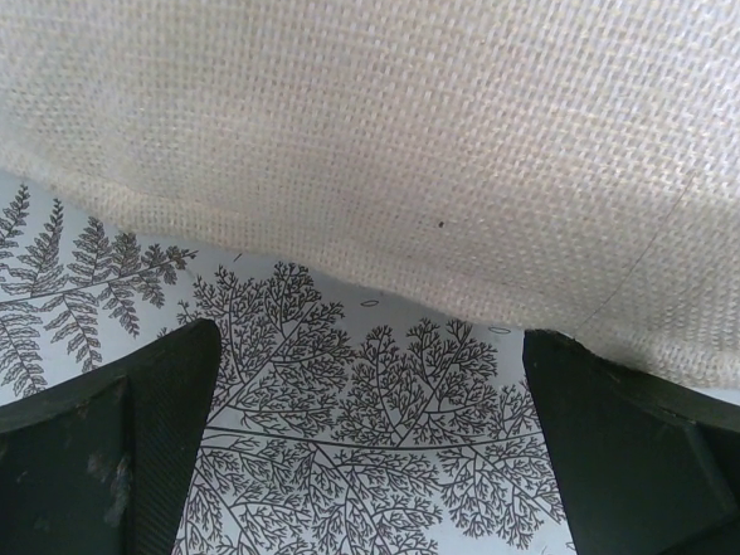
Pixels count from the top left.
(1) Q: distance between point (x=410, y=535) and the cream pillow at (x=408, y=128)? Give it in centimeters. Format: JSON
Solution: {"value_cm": 13.1}
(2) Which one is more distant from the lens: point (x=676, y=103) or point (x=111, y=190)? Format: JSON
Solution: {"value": "point (x=111, y=190)"}
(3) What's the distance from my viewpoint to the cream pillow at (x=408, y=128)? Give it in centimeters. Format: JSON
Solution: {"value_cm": 7.3}
